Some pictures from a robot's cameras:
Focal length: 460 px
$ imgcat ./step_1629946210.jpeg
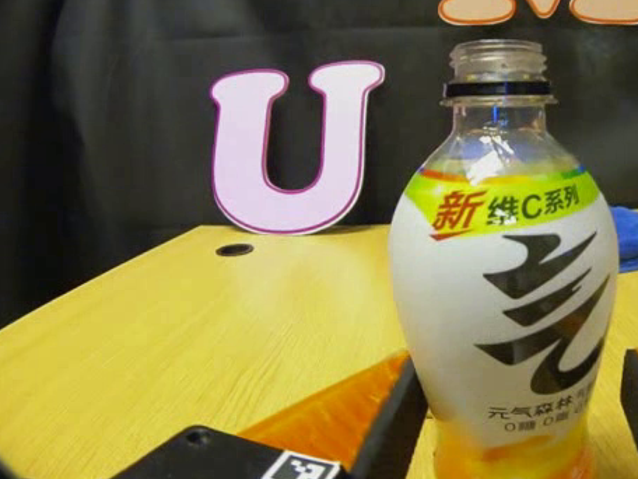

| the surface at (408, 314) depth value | 11.4 cm. |
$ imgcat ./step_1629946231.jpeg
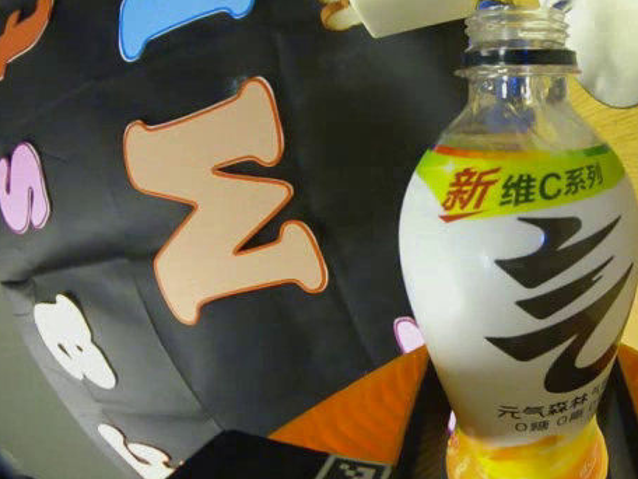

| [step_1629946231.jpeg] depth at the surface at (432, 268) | 8.9 cm. |
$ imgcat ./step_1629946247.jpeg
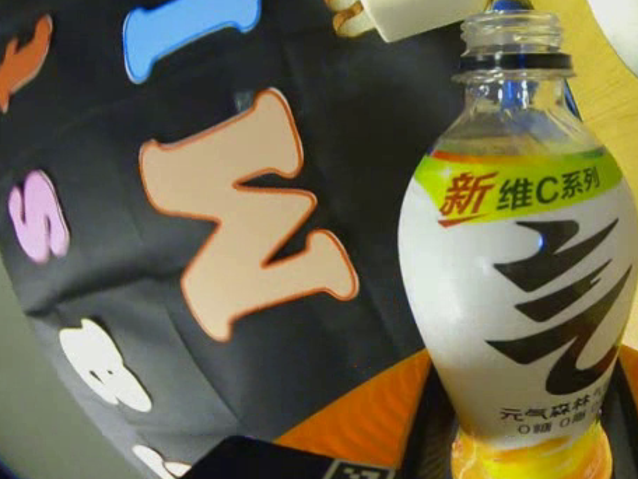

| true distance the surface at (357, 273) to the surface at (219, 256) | 23.7 cm. |
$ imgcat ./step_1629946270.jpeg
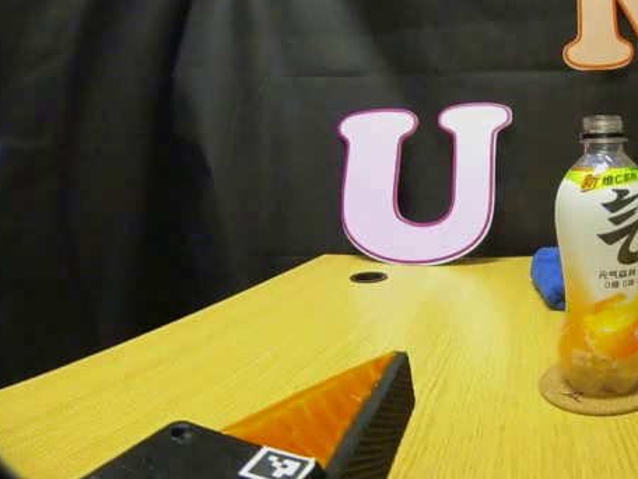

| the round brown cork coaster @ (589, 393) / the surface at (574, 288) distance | 9.0 cm. |
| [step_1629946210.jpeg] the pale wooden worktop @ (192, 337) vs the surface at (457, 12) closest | The pale wooden worktop @ (192, 337). |
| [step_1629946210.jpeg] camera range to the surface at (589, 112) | 55.4 cm. |
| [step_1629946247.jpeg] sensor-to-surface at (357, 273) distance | 66.9 cm. |
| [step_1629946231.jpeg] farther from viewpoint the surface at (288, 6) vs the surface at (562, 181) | The surface at (288, 6). |
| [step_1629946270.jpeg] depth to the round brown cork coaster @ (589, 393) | 24.1 cm. |
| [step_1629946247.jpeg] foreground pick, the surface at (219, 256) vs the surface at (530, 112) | The surface at (530, 112). |
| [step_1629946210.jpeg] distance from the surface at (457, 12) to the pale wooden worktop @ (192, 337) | 58.4 cm. |
